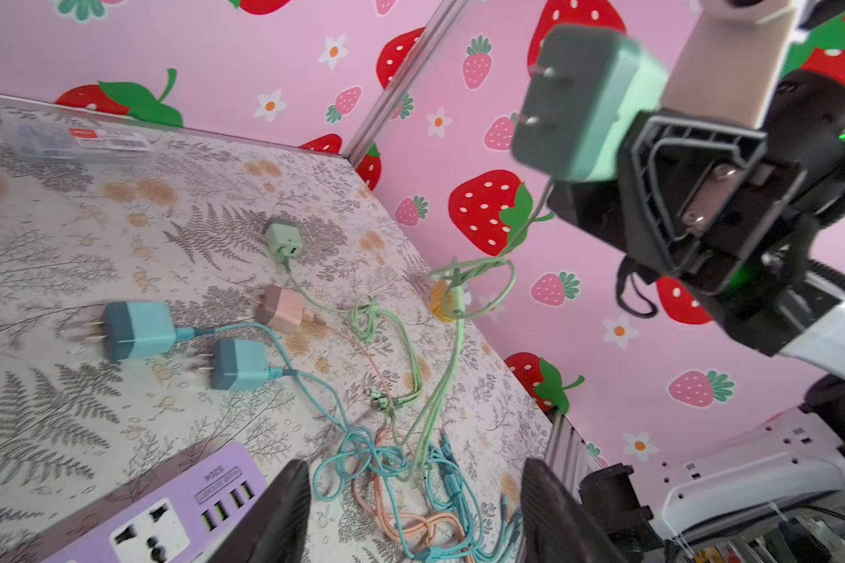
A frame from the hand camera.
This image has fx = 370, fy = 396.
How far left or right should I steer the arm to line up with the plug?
Right by 5.1 cm

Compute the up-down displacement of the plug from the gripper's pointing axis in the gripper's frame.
Up by 7.7 cm

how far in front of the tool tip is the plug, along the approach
About 5.9 cm

